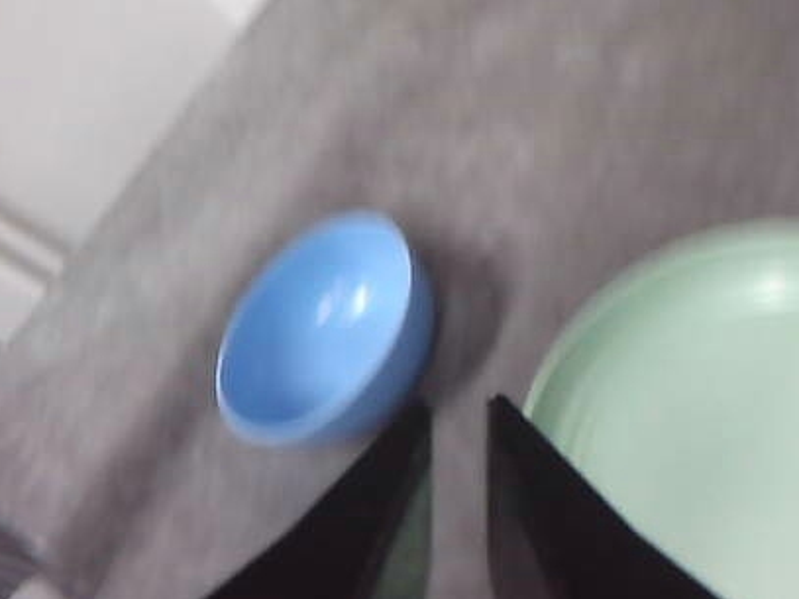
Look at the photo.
Query: From the plate @ (x=796, y=444), how far is the bowl @ (x=326, y=328)? No need to be exact. Don't use digits.
Result: twenty-nine centimetres
Query: How about the bowl @ (x=326, y=328), does it exceed 7 centimetres across? True or false?
Result: true
Query: Which has the larger depth value, the bowl @ (x=326, y=328) or the plate @ (x=796, y=444)?
Result: the bowl
